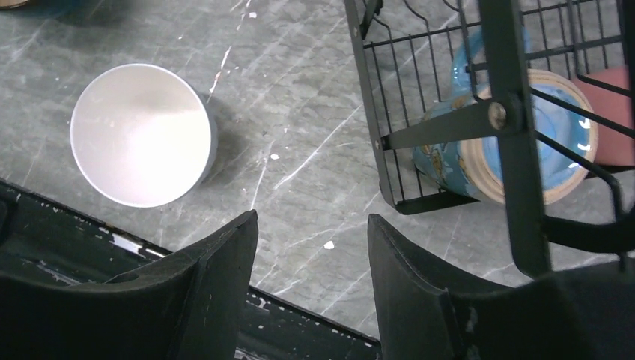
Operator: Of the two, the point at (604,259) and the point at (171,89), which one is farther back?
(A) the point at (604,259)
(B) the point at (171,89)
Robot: (A) the point at (604,259)
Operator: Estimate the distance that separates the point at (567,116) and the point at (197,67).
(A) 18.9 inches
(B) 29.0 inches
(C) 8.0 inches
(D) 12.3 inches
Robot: (D) 12.3 inches
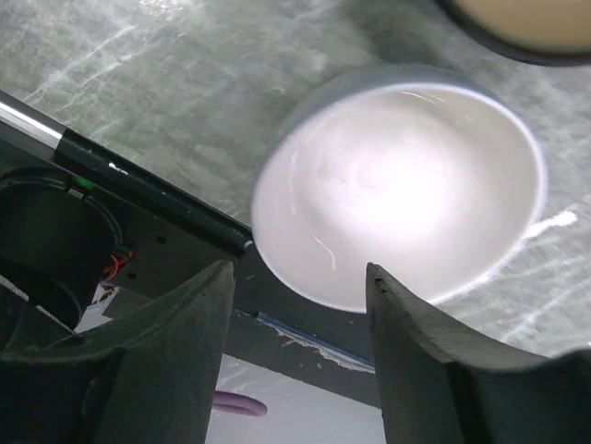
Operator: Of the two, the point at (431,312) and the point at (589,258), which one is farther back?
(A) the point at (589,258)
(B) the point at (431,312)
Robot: (A) the point at (589,258)
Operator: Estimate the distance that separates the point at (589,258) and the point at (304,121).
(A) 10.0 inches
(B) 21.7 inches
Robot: (A) 10.0 inches
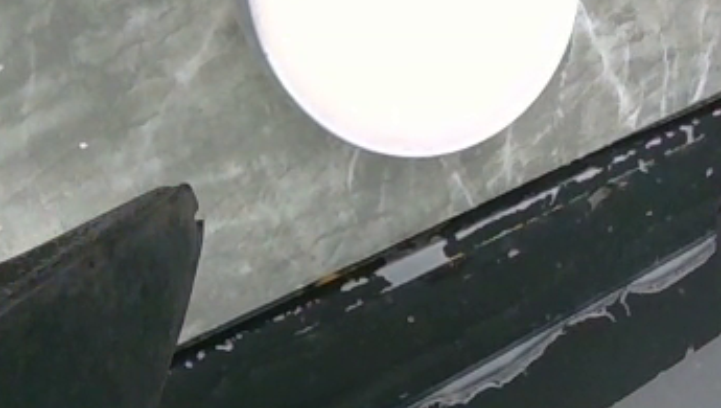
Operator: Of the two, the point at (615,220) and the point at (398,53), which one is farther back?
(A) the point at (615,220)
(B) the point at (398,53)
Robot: (A) the point at (615,220)
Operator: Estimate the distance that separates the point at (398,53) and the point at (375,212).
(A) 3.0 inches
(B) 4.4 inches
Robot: (A) 3.0 inches
